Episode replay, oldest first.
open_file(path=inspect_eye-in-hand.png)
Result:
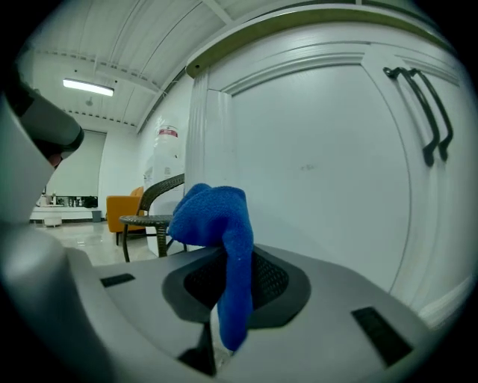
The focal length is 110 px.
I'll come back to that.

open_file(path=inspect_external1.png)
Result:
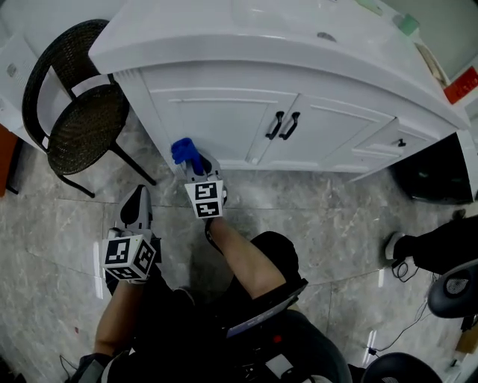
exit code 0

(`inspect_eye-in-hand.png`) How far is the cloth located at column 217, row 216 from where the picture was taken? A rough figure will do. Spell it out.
Nine centimetres.
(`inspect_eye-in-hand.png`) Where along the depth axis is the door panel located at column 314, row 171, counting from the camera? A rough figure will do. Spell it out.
Nine centimetres.
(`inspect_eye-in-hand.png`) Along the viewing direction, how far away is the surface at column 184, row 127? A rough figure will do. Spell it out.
One hundred six centimetres.
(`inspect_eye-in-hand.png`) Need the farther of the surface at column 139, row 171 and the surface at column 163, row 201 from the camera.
The surface at column 139, row 171.
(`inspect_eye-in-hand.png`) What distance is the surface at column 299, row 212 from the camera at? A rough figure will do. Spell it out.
Ten centimetres.
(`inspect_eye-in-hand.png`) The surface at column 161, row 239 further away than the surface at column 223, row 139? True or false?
True.
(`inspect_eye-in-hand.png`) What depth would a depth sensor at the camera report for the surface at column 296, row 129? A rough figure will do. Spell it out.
Ten centimetres.
